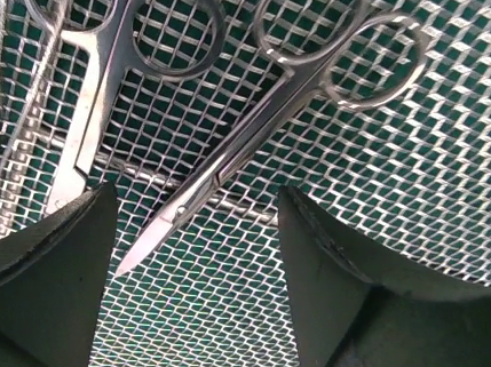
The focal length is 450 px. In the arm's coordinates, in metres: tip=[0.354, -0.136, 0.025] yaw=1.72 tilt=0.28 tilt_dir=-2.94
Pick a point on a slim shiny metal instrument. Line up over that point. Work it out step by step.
Slim shiny metal instrument: pixel (306, 78)
Where the gripper would land: (199, 185)
Gap right in the picture ≈ 0.031 m
Gap up in the picture ≈ 0.041 m
Picture right, in the arm's axes = (cos(yaw), sin(yaw)) = (cos(1.72), sin(1.72)) = (-0.149, 0.989)
Picture up, in the arm's axes = (-sin(yaw), cos(yaw)) = (-0.989, -0.149)
Move = gap right × picture right + gap up × picture up = 0.031 × (-0.149, 0.989) + 0.041 × (-0.989, -0.149) = (-0.045, 0.025) m
Target = tip + move = (0.354, -0.136) + (-0.045, 0.025) = (0.309, -0.111) m
Distance to move = √((-0.045)² + 0.025²) = 0.051 m
Lined up before the move (within 0.02 m)? 0.051 ≥ 0.02, so no
